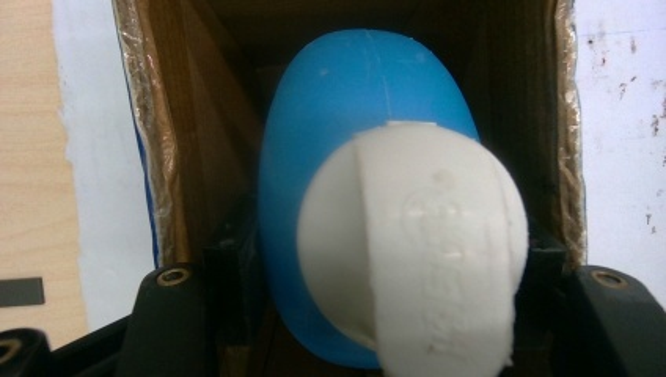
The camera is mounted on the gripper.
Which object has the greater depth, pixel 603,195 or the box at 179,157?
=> Pixel 603,195
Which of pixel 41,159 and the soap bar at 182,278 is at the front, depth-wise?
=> Not in this picture
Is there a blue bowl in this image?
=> No
